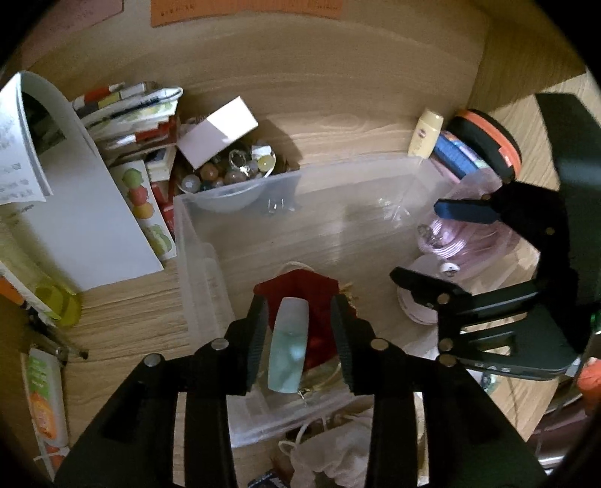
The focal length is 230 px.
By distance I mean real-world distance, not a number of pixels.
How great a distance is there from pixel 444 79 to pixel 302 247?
37.9cm

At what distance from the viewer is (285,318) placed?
16.0 centimetres

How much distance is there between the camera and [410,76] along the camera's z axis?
0.254 metres

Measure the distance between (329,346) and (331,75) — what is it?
11.55 inches

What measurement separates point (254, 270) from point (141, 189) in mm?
123

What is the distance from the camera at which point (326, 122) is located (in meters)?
0.286

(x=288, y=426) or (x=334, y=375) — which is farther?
(x=334, y=375)

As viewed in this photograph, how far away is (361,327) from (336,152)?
298 mm

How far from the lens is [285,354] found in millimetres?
143

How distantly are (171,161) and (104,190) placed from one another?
0.063 m

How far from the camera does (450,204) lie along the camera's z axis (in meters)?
0.153

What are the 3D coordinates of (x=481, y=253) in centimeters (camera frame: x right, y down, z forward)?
(16.2, 1.0, 16.0)

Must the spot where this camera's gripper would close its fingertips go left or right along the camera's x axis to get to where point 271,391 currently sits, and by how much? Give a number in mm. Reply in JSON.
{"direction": "left", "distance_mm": 22}

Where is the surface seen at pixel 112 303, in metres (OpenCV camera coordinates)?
(-0.188, 0.060, 0.169)

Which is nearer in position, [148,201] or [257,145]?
[148,201]

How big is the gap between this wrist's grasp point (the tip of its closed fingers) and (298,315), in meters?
0.035

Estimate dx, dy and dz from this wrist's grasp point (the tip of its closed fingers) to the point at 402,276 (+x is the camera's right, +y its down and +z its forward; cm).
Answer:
(6.7, -1.3, 0.9)

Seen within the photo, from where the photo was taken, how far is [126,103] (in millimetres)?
120

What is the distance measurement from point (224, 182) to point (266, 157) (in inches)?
2.00

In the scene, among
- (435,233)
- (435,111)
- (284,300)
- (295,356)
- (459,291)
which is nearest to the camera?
(459,291)

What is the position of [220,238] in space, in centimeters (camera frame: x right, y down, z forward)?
(-7.5, -0.4, 20.7)

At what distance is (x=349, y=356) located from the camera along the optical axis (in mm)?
76

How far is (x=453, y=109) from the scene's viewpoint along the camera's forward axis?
1.052ft

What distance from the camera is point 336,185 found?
0.212m

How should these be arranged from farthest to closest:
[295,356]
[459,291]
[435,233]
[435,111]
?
[435,111]
[435,233]
[295,356]
[459,291]

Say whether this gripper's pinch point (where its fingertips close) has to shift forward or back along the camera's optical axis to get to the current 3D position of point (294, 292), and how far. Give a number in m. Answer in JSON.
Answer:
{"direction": "forward", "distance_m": 0.043}

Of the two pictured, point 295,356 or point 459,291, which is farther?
point 295,356
